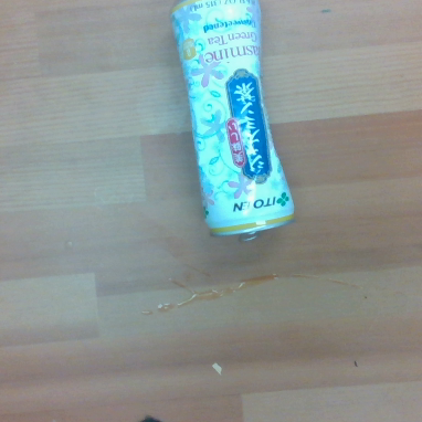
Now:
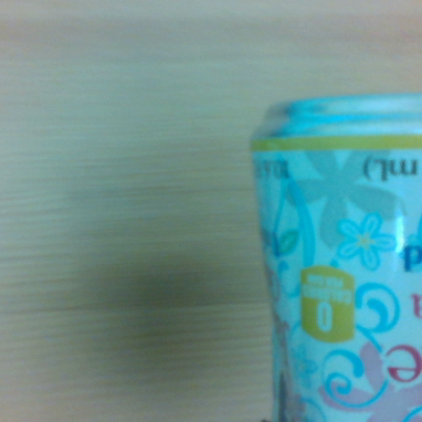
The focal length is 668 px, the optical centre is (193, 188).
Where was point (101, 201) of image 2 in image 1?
[75, 19]
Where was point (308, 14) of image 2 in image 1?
out of view
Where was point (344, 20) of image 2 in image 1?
out of view
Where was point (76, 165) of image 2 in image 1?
[63, 2]
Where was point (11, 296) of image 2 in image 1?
[37, 66]
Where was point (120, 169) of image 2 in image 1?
[83, 3]
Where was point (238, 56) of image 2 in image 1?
out of view
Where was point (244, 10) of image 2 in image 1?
out of view
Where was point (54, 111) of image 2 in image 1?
out of view
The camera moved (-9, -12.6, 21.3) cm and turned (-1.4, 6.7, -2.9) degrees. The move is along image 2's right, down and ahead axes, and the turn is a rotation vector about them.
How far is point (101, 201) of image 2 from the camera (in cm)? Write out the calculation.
Match in image 1: (75, 19)
Lens distortion: small
With the camera's turn undone = (75, 19) rotated by (1.4, -6.7, 2.9) degrees = (1, -11)
Disparity in y = -11 - 201 = -212 px
Pixels from centre = -11 - 188 = -199 px
Depth = (focal length · move down - pixels from centre · move ahead) / disparity = (668 · (-12.6) - (-199) · 21.3) / (-212) = (-8416.8 - (-4238.7)) / (-212) = -4178.1 / (-212) = 19.7 cm
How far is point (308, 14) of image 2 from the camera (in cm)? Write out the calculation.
Match in image 1: out of view, so can't triangulate
Depth by eye ≈ 19.8 cm
